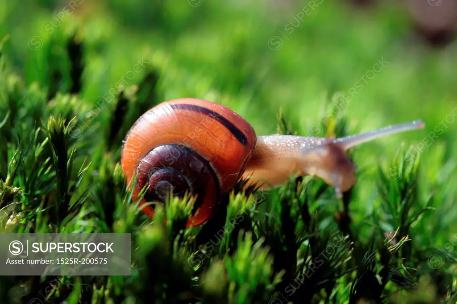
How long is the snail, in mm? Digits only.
47
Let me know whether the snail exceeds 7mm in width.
Yes.
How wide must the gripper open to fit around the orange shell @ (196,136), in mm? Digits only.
20
